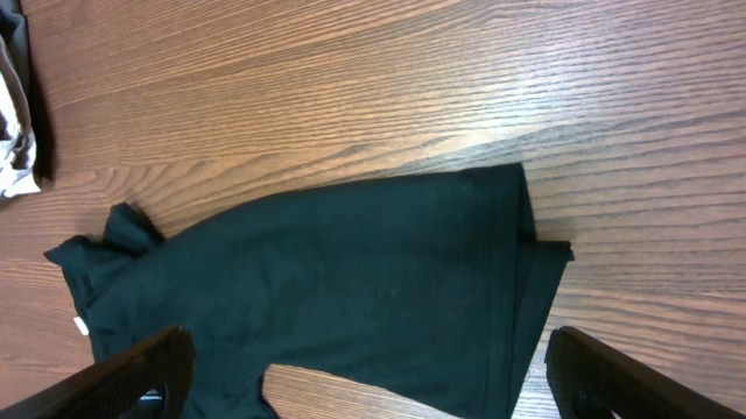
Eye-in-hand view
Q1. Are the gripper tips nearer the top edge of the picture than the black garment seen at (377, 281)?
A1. no

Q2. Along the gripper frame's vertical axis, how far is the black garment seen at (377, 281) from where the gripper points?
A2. down by 12.8 centimeters

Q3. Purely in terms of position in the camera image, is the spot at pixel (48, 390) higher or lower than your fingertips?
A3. lower

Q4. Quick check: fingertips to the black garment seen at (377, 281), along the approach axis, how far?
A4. 20.8 centimeters

